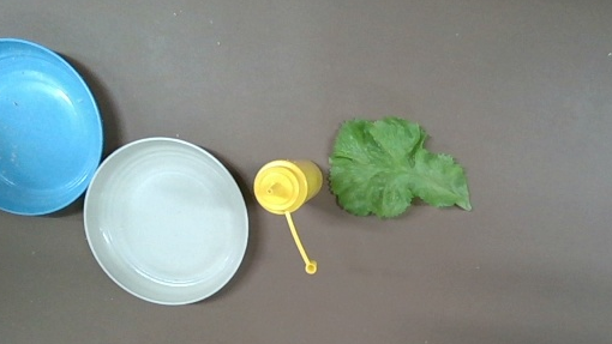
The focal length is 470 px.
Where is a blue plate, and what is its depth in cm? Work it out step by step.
Position in the image: (31, 115)
Endpoints: (33, 43), (33, 213)
Span in pixels = 213 - 43 = 170 px
True span ~ 19.5 cm
Distance from the camera = focal length * true span / span in pixels = 470 * 19.5 / 170 = 53.9 cm
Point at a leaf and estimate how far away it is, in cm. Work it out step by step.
Position in the image: (381, 166)
Endpoints: (330, 171), (456, 163)
Span in pixels = sqrt((456 - 330)**2 + (171 - 163)**2) = 126 px
True span ~ 14.3 cm
Distance from the camera = focal length * true span / span in pixels = 470 * 14.3 / 126 = 53.3 cm
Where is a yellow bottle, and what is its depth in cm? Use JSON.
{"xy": [285, 183], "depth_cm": 39.1}
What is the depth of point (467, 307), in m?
0.556
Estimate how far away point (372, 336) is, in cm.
57.2
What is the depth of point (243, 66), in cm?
52.3
